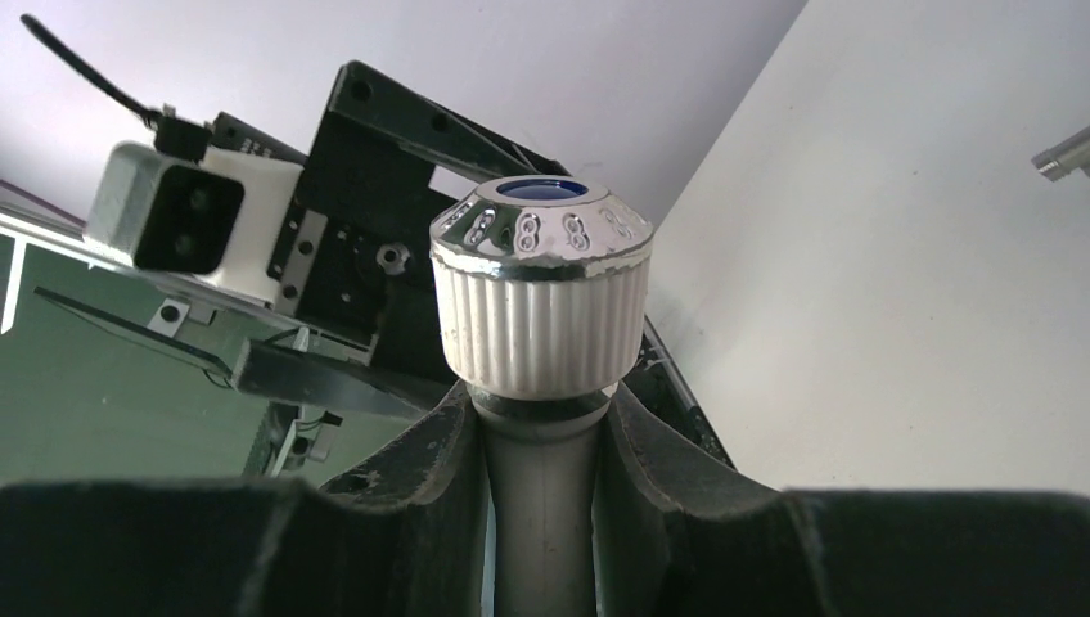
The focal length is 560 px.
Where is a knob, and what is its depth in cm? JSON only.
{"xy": [539, 243], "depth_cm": 7.9}
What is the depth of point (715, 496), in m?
0.068
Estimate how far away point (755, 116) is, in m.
0.699
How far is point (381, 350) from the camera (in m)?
0.246
